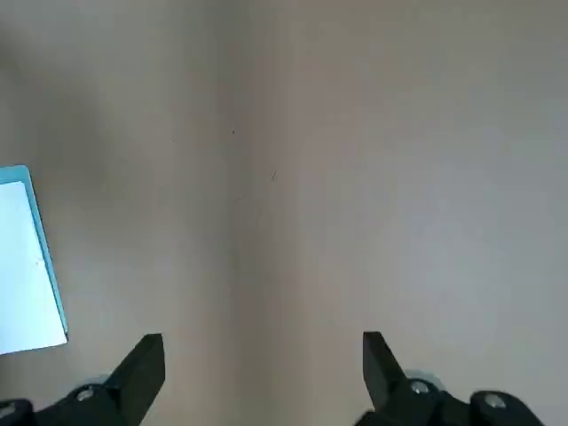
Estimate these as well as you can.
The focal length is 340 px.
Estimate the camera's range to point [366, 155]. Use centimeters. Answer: 58.7cm.
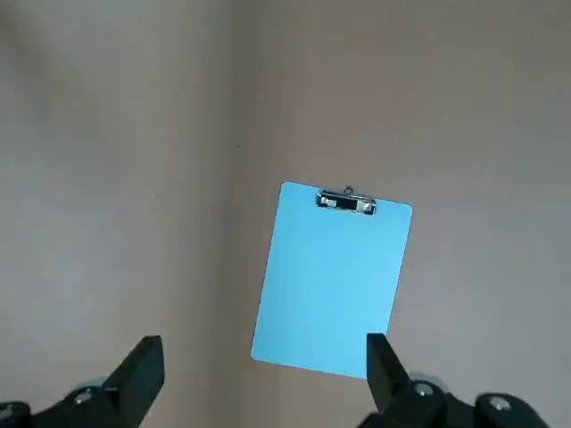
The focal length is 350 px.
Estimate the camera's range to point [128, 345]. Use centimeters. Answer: 58.8cm.
